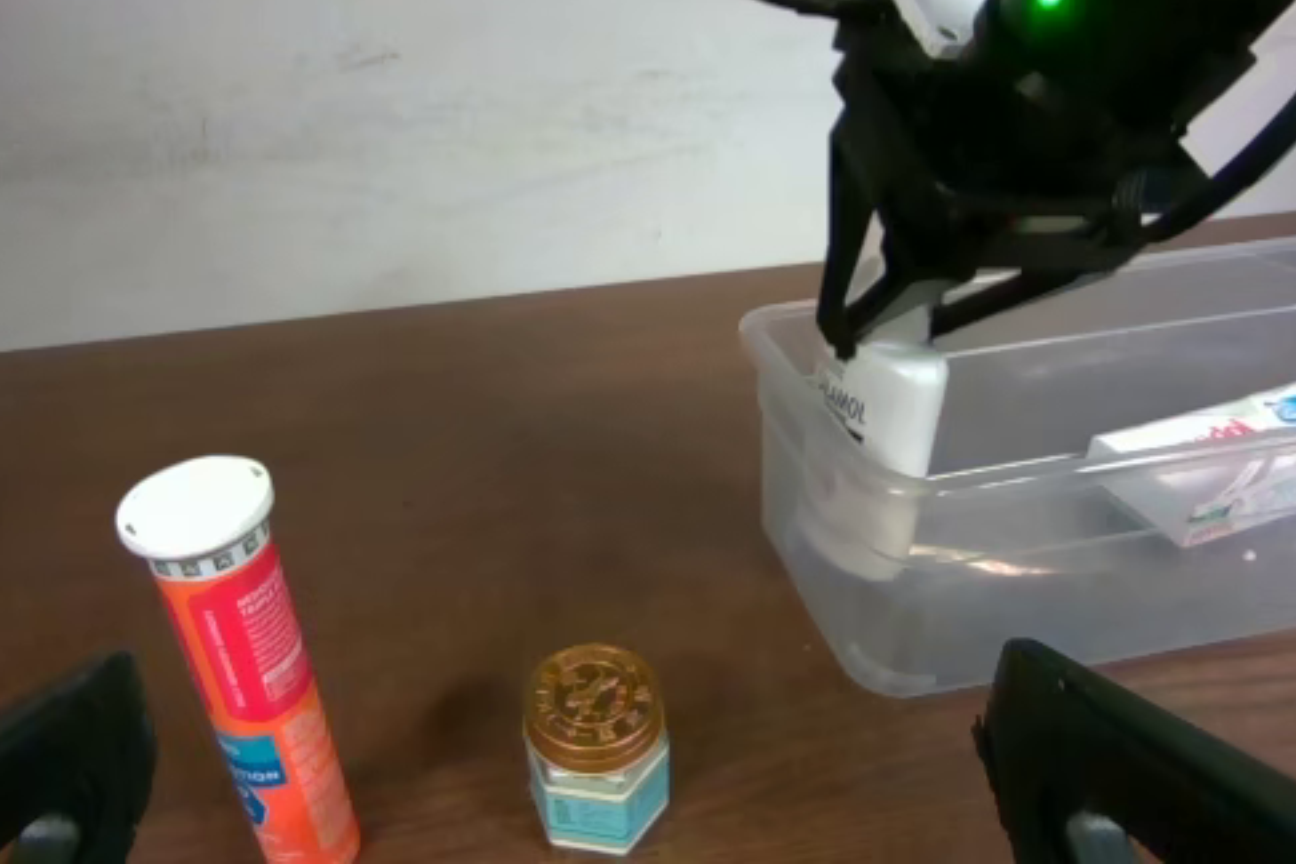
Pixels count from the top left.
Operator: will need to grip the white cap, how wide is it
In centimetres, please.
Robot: 3.4
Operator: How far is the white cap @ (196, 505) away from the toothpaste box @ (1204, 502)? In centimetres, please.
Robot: 28.2
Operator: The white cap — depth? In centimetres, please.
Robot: 19.7
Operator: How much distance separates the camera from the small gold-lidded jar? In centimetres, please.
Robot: 24.6
